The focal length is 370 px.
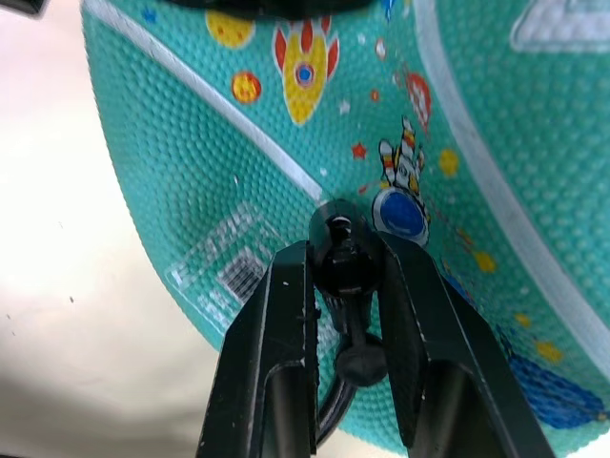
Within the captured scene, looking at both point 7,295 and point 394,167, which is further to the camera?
point 7,295

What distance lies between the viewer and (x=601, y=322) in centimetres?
6.4

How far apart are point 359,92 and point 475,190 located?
4.2 centimetres

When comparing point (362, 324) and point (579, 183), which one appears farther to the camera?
point (362, 324)

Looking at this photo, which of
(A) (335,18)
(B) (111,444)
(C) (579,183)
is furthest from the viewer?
(B) (111,444)

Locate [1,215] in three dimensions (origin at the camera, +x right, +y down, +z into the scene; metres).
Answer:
(-0.131, -0.005, 0.158)

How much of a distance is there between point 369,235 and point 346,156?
0.082 ft

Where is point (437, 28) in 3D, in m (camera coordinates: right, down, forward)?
(0.024, -0.036, 0.067)

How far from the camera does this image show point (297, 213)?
111mm

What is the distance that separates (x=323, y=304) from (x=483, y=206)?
4.8 centimetres

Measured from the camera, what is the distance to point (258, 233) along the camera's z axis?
0.112 m

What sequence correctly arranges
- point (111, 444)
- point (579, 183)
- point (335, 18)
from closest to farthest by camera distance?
point (579, 183), point (335, 18), point (111, 444)

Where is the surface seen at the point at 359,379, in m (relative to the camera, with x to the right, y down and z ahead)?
(0.013, 0.038, 0.092)

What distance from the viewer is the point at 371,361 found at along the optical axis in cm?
9.1

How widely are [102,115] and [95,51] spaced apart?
0.056 ft

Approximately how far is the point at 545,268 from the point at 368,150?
51 mm

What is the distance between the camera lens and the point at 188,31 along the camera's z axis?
0.091 meters

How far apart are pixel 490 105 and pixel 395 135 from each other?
3.4cm

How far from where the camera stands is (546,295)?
0.225 feet

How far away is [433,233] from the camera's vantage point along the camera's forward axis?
9.0 cm

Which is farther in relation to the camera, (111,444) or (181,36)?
(111,444)

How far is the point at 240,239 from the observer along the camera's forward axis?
111 millimetres

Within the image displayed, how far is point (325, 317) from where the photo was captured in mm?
101
